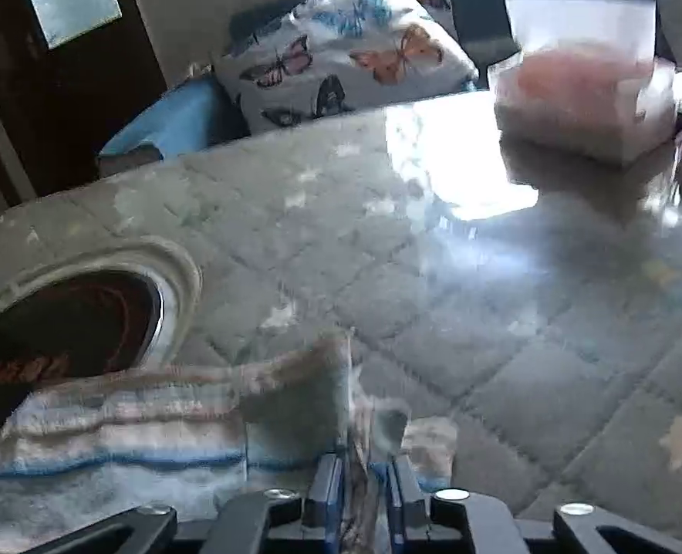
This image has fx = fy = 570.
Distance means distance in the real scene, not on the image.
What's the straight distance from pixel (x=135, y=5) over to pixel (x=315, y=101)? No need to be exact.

101 centimeters

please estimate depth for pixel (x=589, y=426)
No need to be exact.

20 centimeters

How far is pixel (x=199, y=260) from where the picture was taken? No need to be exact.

39 centimeters

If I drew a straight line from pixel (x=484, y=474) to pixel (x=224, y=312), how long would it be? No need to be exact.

19 centimeters

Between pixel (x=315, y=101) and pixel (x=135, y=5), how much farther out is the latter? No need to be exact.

43 centimeters

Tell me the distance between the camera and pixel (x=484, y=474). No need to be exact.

19 centimeters

